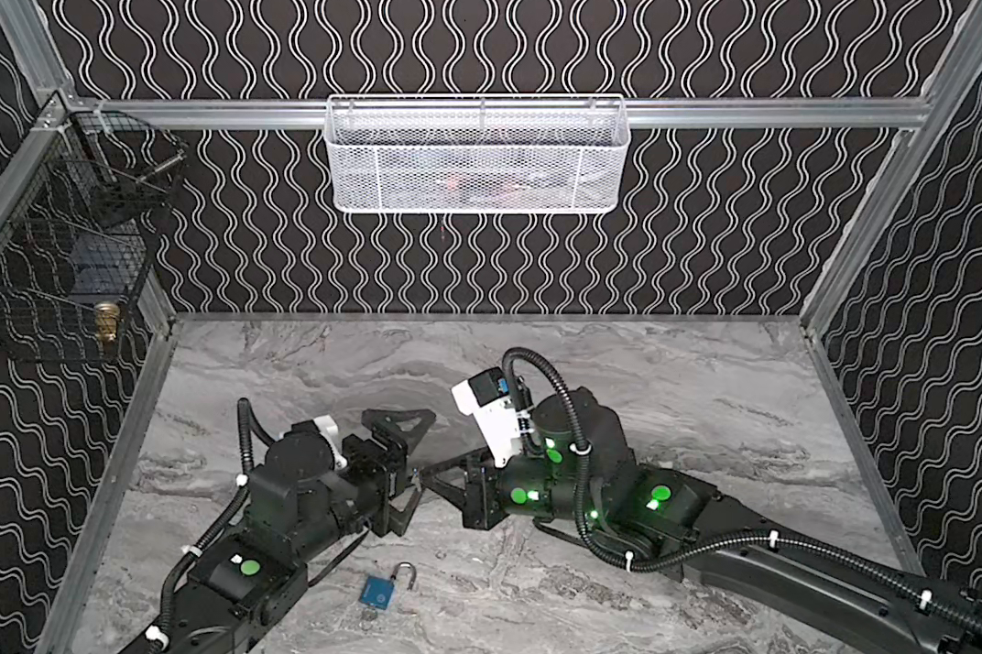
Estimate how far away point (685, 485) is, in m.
0.567
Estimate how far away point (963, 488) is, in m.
0.882
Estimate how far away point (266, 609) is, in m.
0.566
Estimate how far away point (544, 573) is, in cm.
92.9
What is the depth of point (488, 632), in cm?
87.6
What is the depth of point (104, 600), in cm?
90.6
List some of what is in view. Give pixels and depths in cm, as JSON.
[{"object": "blue padlock", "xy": [377, 593], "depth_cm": 90.2}, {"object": "white wire basket", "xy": [559, 161], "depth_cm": 95.8}, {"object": "black wire basket", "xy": [60, 276], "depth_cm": 94.5}]
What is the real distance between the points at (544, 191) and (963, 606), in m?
0.655
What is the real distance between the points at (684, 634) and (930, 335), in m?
0.544
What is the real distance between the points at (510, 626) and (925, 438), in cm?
64.6
